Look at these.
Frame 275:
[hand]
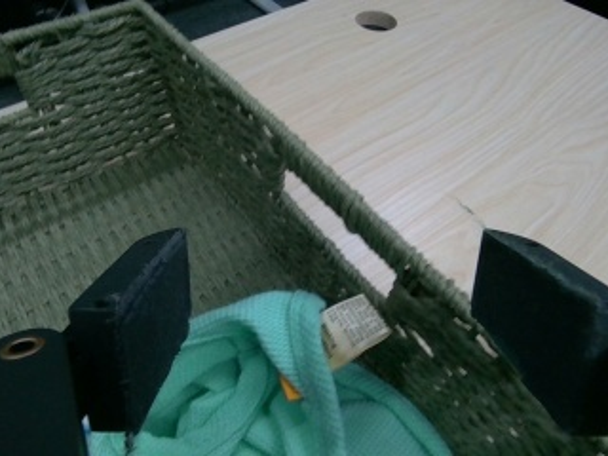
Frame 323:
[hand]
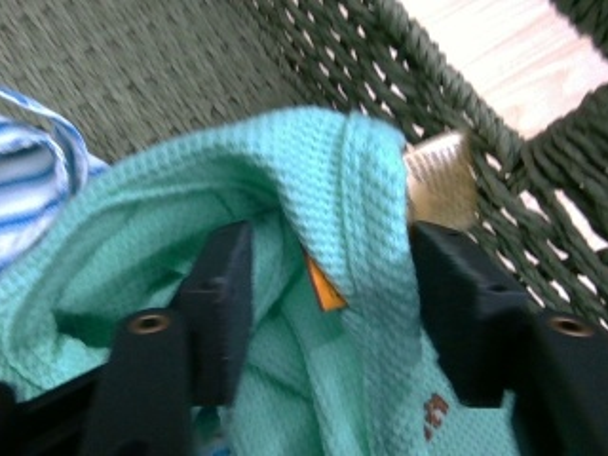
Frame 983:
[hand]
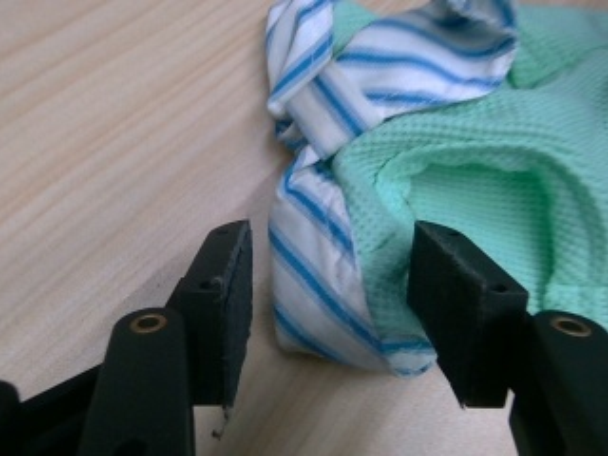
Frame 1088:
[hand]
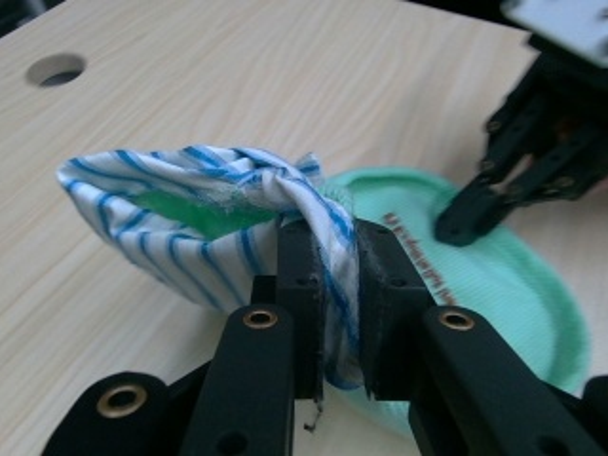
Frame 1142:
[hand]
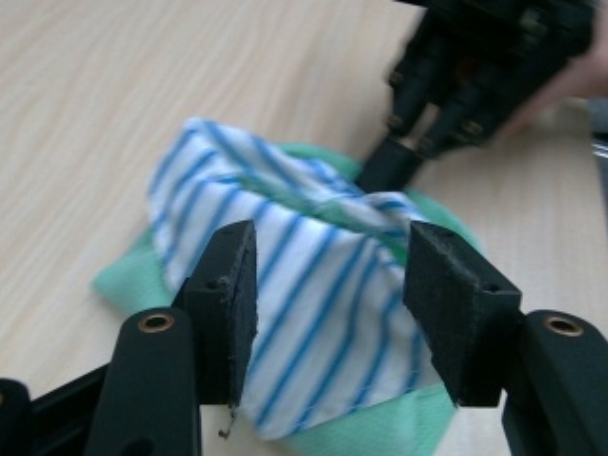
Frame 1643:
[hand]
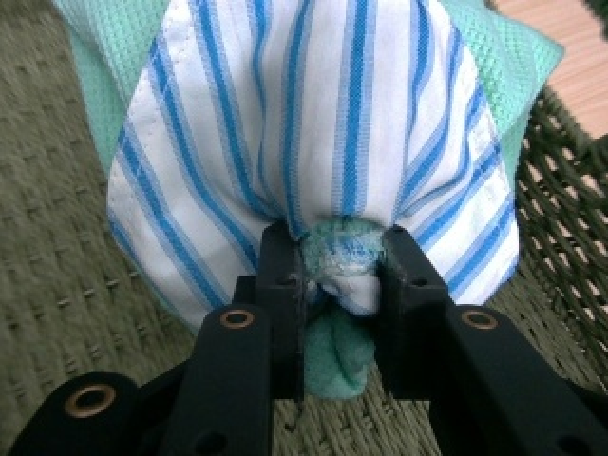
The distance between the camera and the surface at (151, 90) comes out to 9.6 cm.
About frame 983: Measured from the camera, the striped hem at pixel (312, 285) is 11.2 cm away.
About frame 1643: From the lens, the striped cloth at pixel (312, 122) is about 8.2 cm away.
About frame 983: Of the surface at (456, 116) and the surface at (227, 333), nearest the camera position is the surface at (227, 333).
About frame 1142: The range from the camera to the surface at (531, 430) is 6.6 cm.
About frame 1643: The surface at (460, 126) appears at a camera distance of 9.5 cm.
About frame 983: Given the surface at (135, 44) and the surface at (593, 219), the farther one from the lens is the surface at (135, 44).
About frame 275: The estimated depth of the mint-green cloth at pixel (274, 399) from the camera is 20.9 cm.
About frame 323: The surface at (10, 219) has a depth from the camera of 13.6 cm.
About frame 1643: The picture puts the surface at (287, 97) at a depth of 8.4 cm.
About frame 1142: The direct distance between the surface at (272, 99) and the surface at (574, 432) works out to 27.3 cm.
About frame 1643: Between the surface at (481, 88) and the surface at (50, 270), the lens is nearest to the surface at (481, 88).
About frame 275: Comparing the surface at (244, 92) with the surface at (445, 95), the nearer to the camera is the surface at (244, 92).
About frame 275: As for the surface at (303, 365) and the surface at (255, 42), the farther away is the surface at (255, 42).
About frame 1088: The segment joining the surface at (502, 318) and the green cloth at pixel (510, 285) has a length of 2.0 cm.
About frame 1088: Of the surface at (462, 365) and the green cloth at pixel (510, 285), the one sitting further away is the green cloth at pixel (510, 285).
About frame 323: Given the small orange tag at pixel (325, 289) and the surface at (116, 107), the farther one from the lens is the surface at (116, 107).
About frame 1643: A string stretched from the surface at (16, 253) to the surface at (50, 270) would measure 1.7 cm.
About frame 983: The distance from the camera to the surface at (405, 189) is 11.6 cm.
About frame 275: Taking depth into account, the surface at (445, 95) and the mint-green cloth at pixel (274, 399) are 33.4 cm apart.
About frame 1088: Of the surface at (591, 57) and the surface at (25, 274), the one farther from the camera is the surface at (25, 274).
